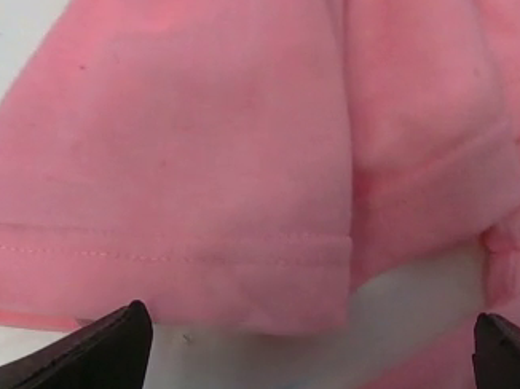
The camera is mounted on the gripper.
The gripper needs to line up with the crumpled light pink cloth t-shirt at pixel <225, 102>; what side-to-side move does that take? No need to be exact.
22 millimeters left

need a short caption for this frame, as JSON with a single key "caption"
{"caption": "Pink fabric on a whitish surface, seen from a gripper camera"}

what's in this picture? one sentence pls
A close-up of folded pink cloth, probably a garment, lying on a pale surface, with two dark gripper tips at the bottom corners.

Find the distance between the crumpled light pink cloth t-shirt at pixel <225, 102> and the camera. No need to be exact.
around 156 millimeters

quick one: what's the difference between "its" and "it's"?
"Its" is possessive, while "it's" is short for "it is" or "it has".

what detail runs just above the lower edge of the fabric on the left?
a row of stitching

